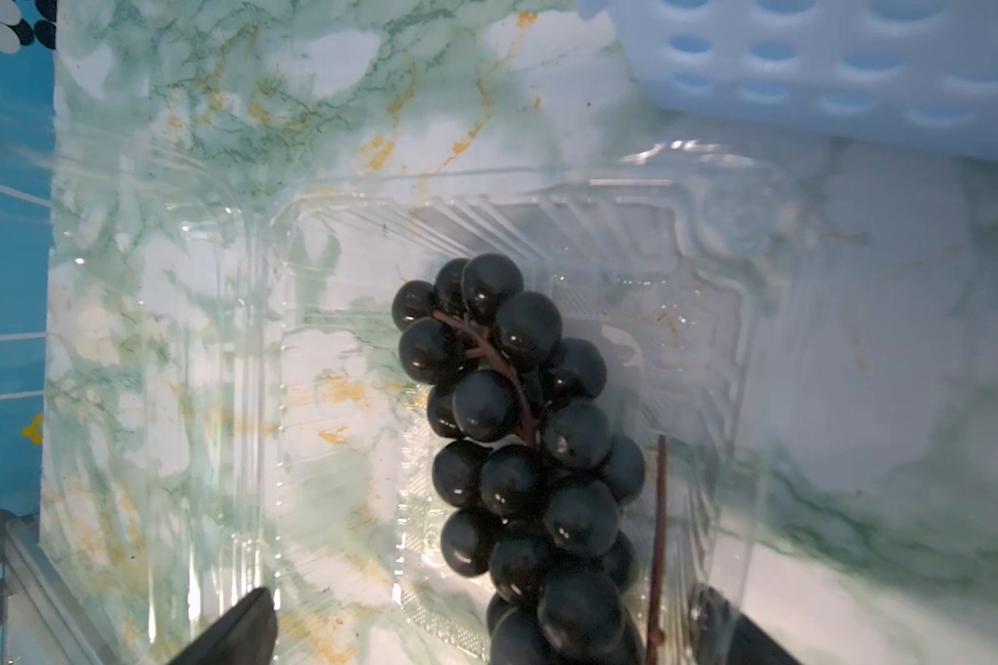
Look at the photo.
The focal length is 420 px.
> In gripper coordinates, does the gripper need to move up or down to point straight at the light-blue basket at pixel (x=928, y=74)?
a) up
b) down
a
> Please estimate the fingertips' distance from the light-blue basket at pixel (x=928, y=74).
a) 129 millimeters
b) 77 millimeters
a
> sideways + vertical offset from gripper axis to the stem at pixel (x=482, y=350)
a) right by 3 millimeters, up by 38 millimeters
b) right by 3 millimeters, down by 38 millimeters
a
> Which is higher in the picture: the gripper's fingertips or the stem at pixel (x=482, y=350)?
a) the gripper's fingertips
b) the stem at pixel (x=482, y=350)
b
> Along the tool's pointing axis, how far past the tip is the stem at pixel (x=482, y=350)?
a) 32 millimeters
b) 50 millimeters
b
